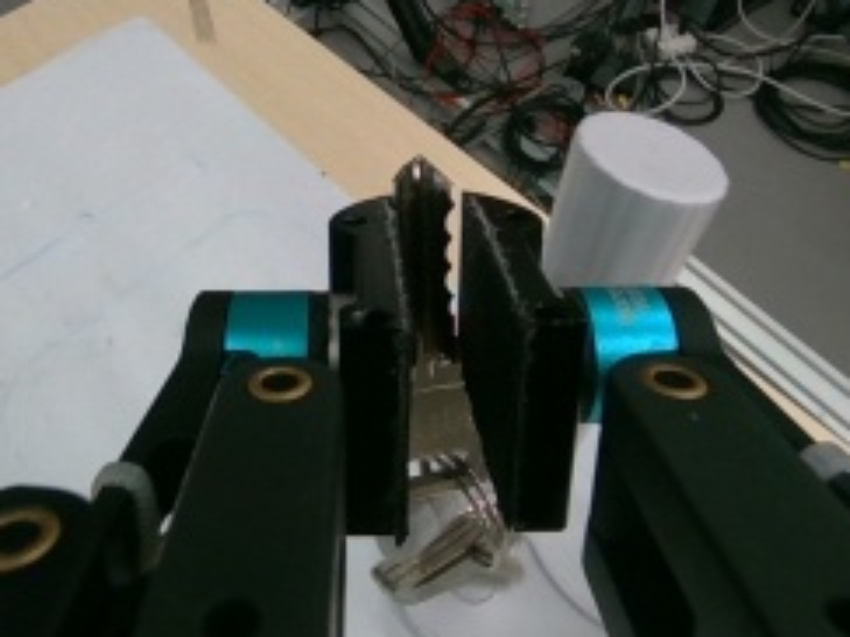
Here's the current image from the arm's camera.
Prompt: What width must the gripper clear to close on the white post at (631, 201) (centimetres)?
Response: 1.9 cm

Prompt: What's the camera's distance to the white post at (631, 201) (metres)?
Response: 0.094 m

